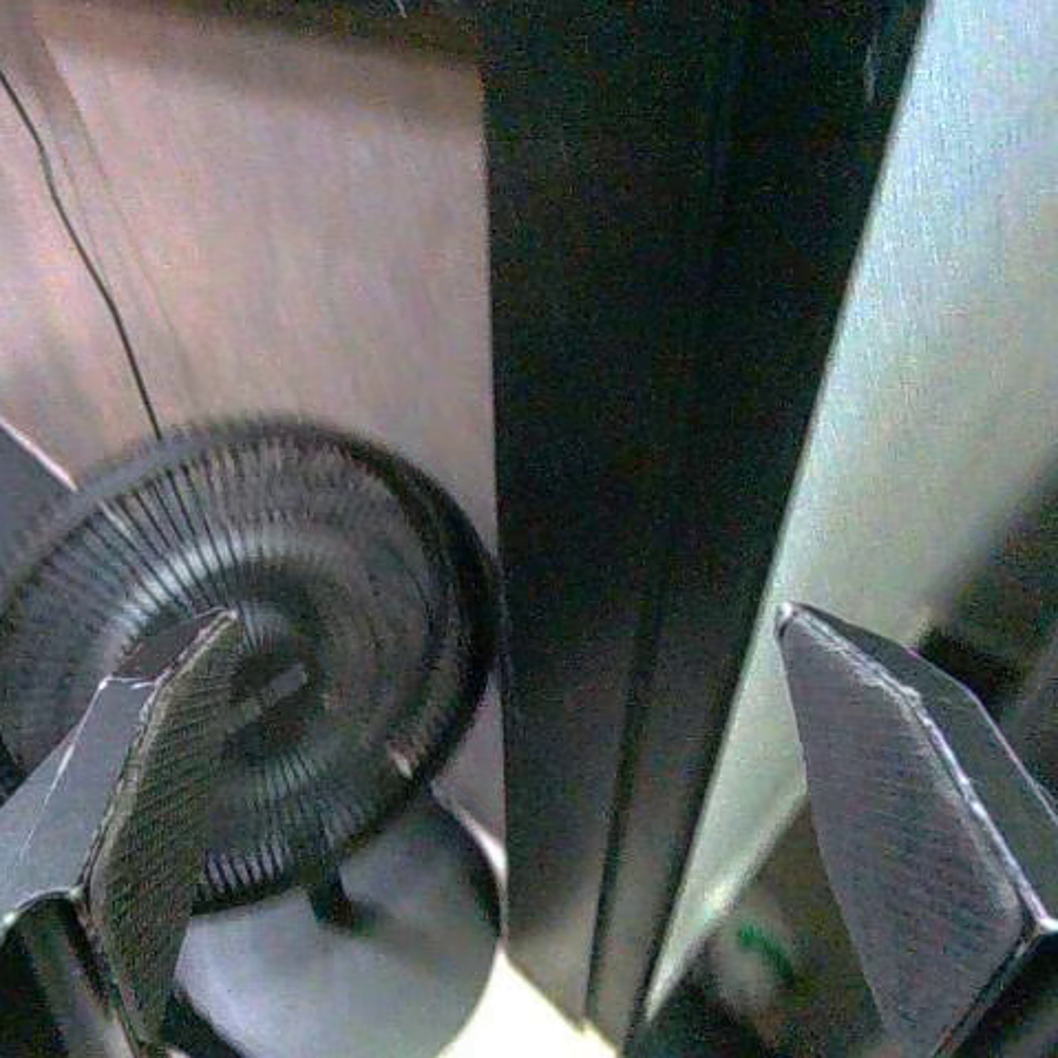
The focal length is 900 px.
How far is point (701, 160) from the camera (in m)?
0.265
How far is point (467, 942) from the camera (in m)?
0.834
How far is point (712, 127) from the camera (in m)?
0.258
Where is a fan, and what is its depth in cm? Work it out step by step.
Location: (350, 564)
Endpoints: (20, 559), (448, 750)
Apparent size = √((448 − 20)² + (750 − 559)²) = 469 px
Actual size ≈ 29.2 cm
Distance from the camera = focal length × actual size / apparent size = 900 × 29.2 / 469 = 56.0 cm
